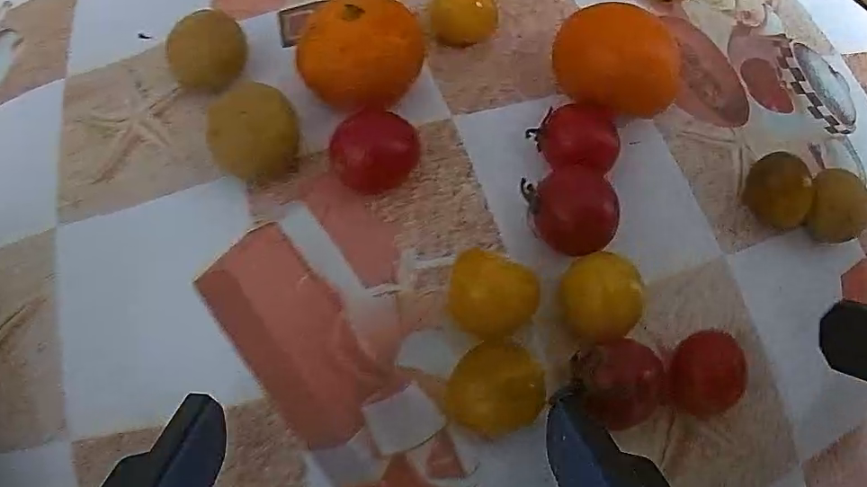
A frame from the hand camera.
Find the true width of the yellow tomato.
21 mm
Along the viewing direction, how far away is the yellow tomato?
114 mm
